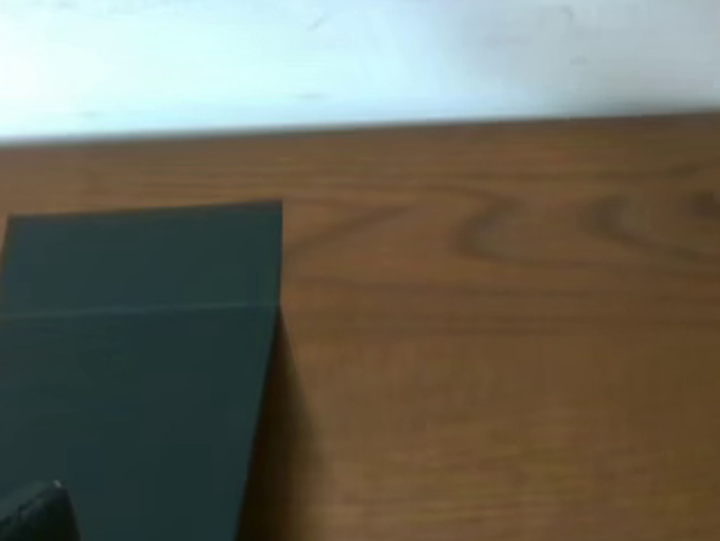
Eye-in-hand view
point <68, 477> depth from viewpoint: 41 centimetres
point <425, 425> depth from viewpoint: 45 centimetres
point <624, 364> depth from viewpoint: 45 centimetres
point <28, 432> depth from viewpoint: 44 centimetres
point <595, 191> depth from viewpoint: 50 centimetres
